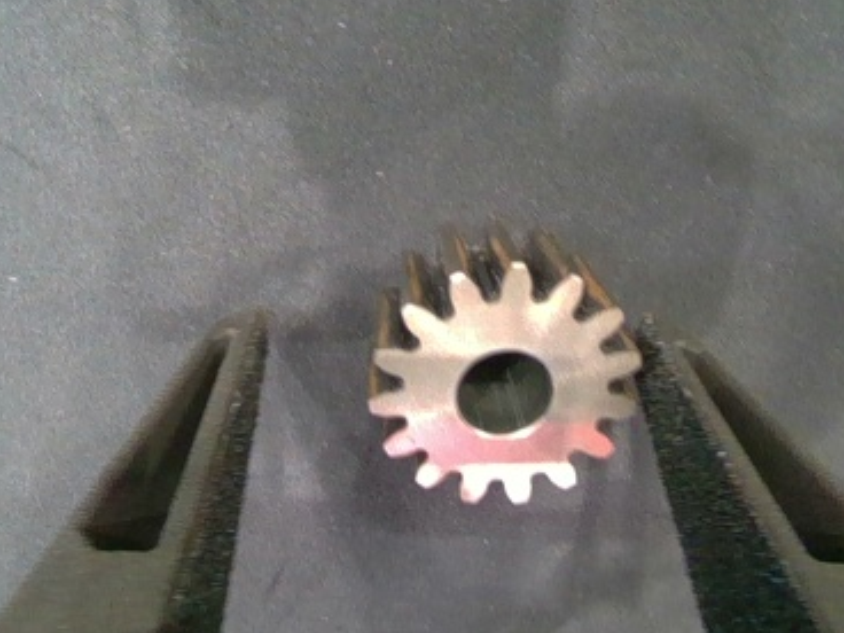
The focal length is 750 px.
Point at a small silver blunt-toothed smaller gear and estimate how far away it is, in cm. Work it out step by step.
Pixel: (508, 358)
Edges: (375, 360), (634, 373)
Span in the image = √((634 - 375)² + (373 - 360)²) = 259 px
Physical span ≈ 4.0 cm
Distance = focal length × physical span / span in the image = 750 × 4.0 / 259 = 11.6 cm
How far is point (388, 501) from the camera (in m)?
0.16
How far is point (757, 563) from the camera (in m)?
0.08
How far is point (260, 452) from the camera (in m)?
0.15
